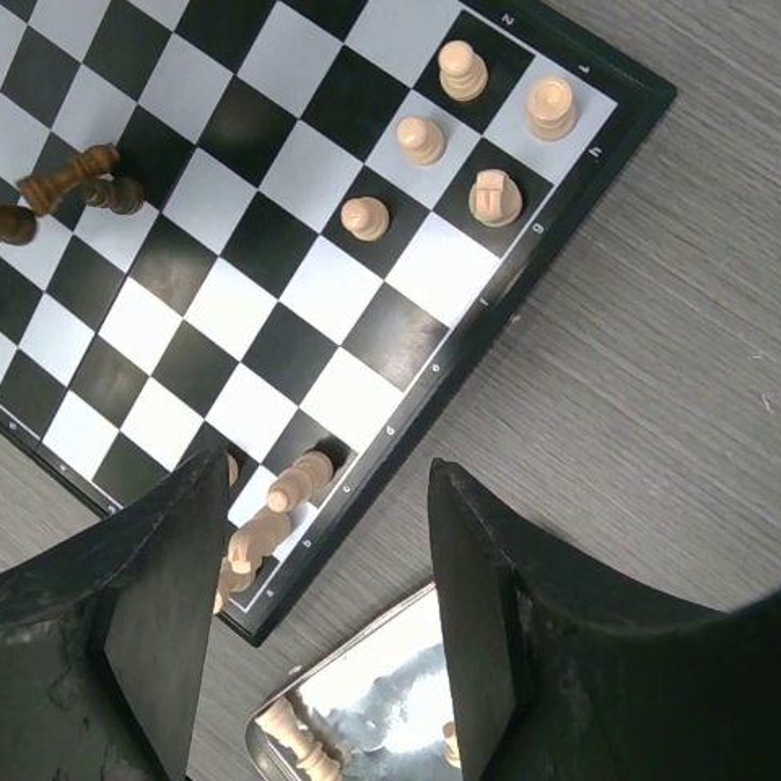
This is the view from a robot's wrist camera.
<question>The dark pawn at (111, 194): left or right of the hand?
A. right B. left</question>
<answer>B.</answer>
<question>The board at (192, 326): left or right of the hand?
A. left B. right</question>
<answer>A.</answer>
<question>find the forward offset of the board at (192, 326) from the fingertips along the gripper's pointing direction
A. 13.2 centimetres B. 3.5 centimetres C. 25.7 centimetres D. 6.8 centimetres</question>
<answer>A.</answer>
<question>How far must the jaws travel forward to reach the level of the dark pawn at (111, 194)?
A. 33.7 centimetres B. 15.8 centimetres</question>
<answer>B.</answer>
